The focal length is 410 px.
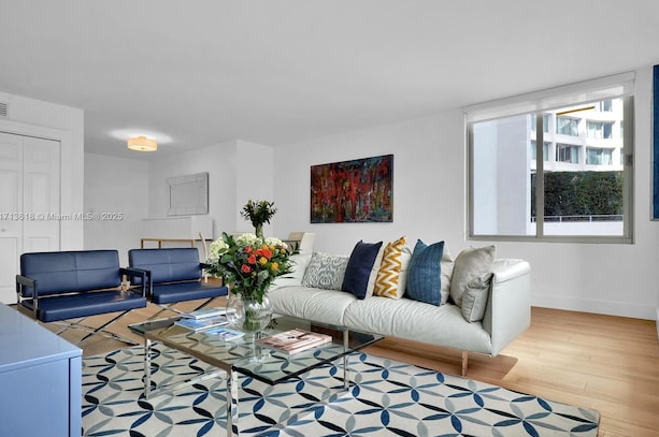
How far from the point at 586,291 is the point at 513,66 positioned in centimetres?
260

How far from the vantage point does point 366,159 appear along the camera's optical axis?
6.56 meters

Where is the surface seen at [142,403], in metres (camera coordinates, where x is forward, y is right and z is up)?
(2.16, -1.00, -0.98)

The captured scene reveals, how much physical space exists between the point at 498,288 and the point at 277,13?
8.41 feet

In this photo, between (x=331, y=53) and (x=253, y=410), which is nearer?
(x=253, y=410)

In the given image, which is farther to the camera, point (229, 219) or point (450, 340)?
point (229, 219)

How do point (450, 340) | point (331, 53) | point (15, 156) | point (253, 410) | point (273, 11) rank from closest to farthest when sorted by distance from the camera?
1. point (253, 410)
2. point (450, 340)
3. point (273, 11)
4. point (331, 53)
5. point (15, 156)

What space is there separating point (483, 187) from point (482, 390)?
3674 mm

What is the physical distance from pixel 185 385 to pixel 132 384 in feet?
1.13

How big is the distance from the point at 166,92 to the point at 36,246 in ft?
8.66

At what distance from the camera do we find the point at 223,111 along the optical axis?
5.69m

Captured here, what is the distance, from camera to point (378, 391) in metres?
2.32

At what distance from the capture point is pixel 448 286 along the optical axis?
2.93m

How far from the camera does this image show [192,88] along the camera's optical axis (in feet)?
15.7

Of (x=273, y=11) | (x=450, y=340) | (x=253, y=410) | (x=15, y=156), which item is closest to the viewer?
(x=253, y=410)

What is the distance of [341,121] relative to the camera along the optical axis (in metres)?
6.25

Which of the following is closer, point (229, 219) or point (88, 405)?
point (88, 405)

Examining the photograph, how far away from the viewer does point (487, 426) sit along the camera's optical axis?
1.93 m

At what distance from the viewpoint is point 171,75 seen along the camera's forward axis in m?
4.38

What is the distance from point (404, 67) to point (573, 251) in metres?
2.83

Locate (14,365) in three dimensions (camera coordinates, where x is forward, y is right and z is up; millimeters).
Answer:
(926, -720, -336)

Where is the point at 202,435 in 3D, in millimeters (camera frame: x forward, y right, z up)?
(1840, -575, -984)

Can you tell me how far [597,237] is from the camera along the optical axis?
4571 mm
